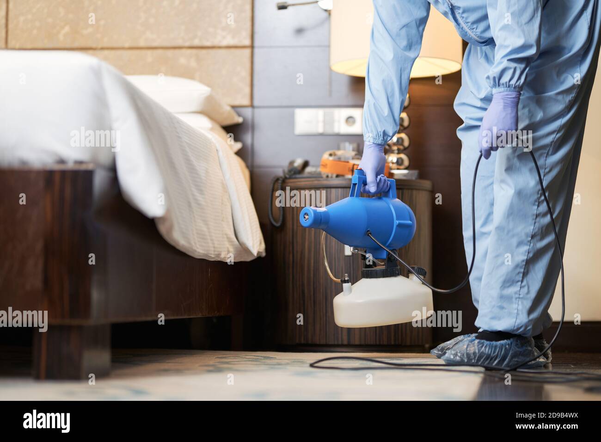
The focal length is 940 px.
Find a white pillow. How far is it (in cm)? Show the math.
Position in the image: (186, 97)
Edge pixels: (125, 75), (241, 117)
Span in the image = sqrt((241 - 125)**2 + (117 - 75)**2) = 123 px
True span ~ 48.3 cm
Distance from the camera = focal length * true span / span in the image = 940 * 48.3 / 123 = 369.1 cm
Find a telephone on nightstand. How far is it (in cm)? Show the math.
Position in the image: (288, 173)
Edge pixels: (269, 220), (303, 158)
Span in the image = sqrt((303 - 269)**2 + (220 - 158)**2) = 71 px
True span ~ 28.0 cm
Distance from the camera = focal length * true span / span in the image = 940 * 28.0 / 71 = 370.7 cm
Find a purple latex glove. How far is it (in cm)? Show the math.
Position in the image: (498, 122)
Edge pixels: (483, 156), (511, 92)
Span in the image = sqrt((511 - 483)**2 + (156 - 92)**2) = 70 px
True span ~ 19.0 cm
Distance from the camera = focal length * true span / span in the image = 940 * 19.0 / 70 = 255.1 cm
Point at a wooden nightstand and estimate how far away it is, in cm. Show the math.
Position in the image: (316, 282)
Edge pixels: (278, 344), (416, 180)
Span in the image = sqrt((416 - 278)**2 + (344 - 180)**2) = 214 px
True span ~ 78.4 cm
Distance from the camera = focal length * true span / span in the image = 940 * 78.4 / 214 = 344.4 cm
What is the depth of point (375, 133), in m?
2.846
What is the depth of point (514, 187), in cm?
259.4
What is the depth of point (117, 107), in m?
2.399
